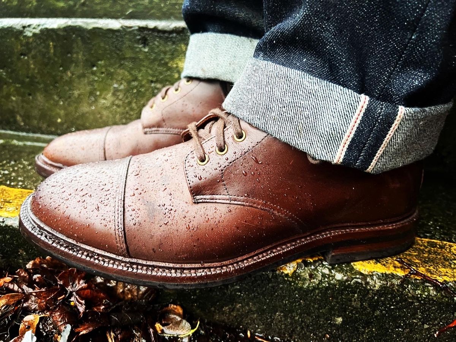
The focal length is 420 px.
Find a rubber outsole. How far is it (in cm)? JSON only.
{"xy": [230, 268], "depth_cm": 31.8}
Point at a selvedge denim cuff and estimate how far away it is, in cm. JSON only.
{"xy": [334, 118], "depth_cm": 27.1}
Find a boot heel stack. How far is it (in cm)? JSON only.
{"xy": [374, 243], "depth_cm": 33.9}
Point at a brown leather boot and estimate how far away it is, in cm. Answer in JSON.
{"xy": [217, 209], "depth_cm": 31.1}
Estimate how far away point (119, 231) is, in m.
0.309
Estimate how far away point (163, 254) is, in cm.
31.0
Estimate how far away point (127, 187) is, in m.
0.321
